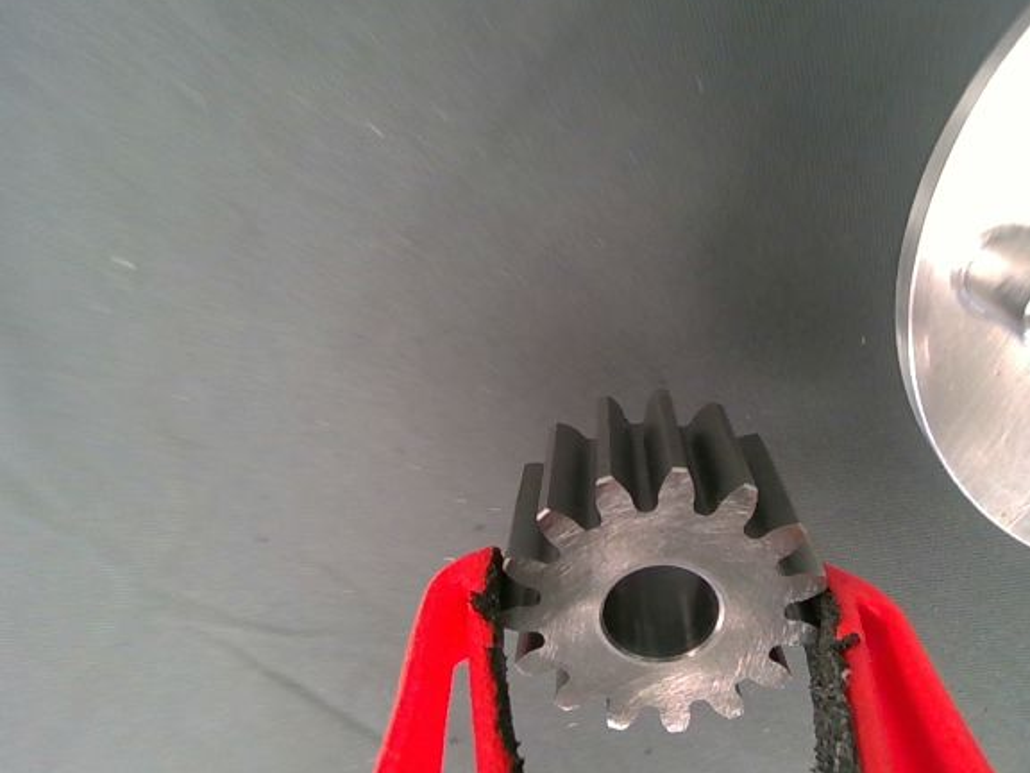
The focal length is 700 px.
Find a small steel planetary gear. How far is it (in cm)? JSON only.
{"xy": [662, 560], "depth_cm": 8.5}
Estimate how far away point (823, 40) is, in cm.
11.3
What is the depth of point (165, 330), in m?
0.141
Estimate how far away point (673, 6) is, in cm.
11.3
